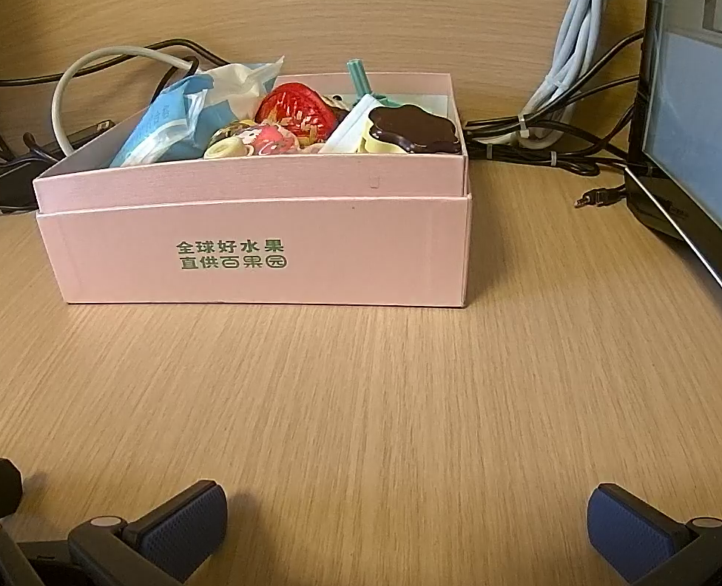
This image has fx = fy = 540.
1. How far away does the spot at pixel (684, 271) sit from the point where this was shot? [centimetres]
26.0
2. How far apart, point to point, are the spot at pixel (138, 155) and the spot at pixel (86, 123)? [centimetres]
23.9
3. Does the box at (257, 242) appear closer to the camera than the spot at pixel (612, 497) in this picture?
no
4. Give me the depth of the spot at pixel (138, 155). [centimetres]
26.1
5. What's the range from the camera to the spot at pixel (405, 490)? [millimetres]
153
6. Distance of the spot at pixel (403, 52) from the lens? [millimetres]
395
